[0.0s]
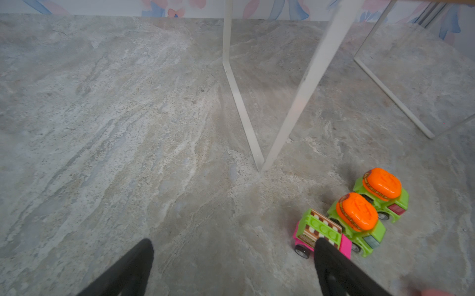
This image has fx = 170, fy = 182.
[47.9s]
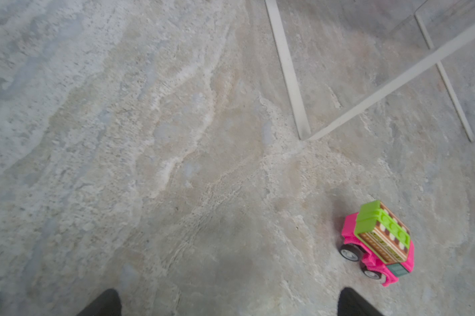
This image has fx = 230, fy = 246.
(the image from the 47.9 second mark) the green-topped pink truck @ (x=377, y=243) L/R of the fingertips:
Right.
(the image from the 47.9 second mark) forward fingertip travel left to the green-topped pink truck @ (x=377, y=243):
0.04 m.
